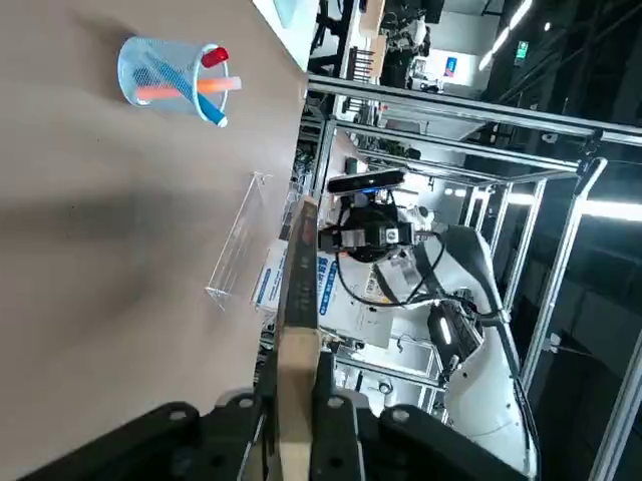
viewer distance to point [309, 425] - 12.2 cm
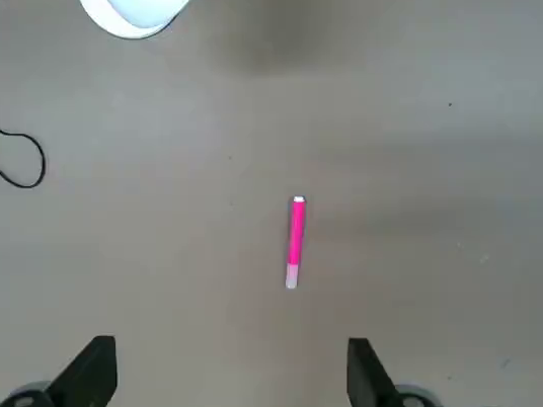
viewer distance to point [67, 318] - 58.1 cm
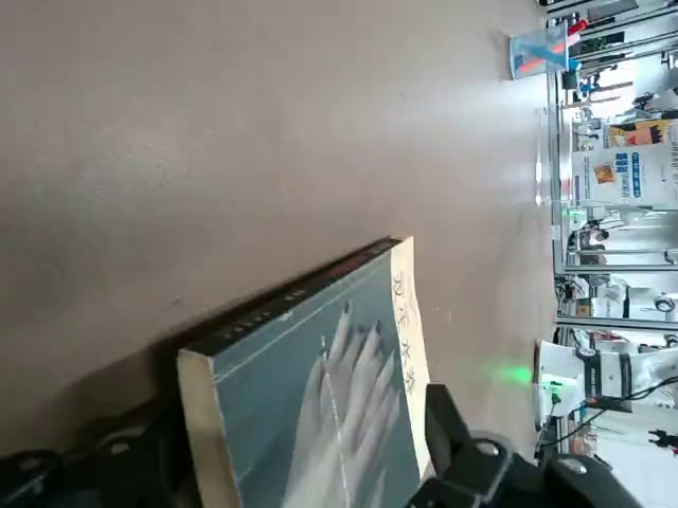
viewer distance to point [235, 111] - 17.0 cm
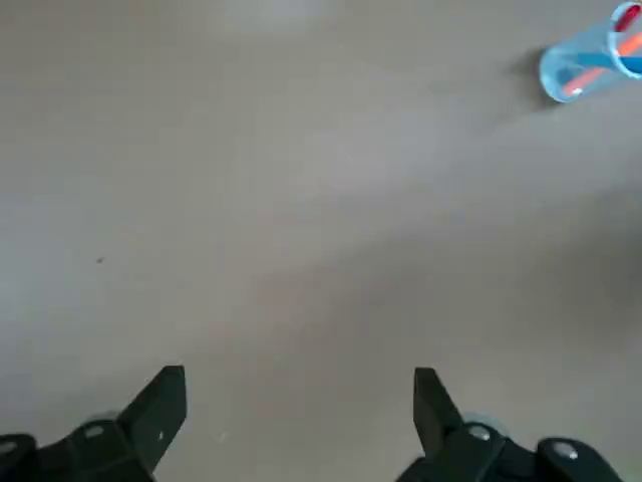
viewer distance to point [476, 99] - 51.4 cm
